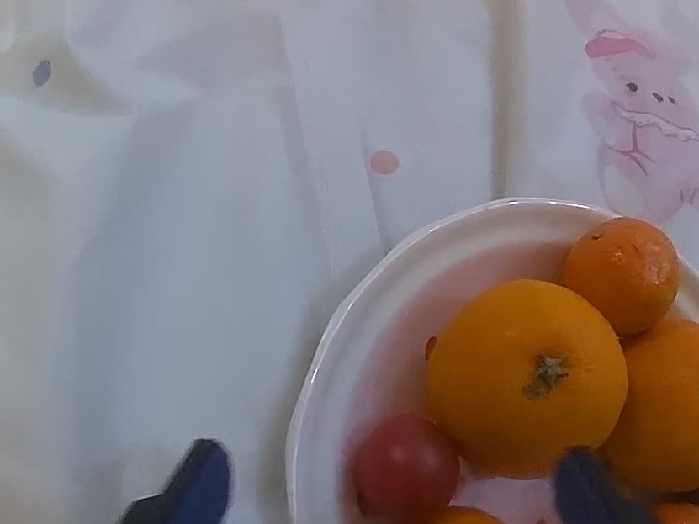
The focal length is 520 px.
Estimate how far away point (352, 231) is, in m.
0.177
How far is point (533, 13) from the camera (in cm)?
22.5
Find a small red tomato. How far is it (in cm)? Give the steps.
Location: (404, 460)
Edges: (354, 455), (457, 483)
Size in the image = √((457 − 354)² + (483 − 455)²) = 107 px
Actual size ≈ 3.1 cm
Distance = focal length × actual size / size in the image = 520 × 3.1 / 107 = 15.1 cm
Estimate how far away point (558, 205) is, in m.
0.183
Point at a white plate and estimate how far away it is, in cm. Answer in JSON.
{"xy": [367, 373], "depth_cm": 16.0}
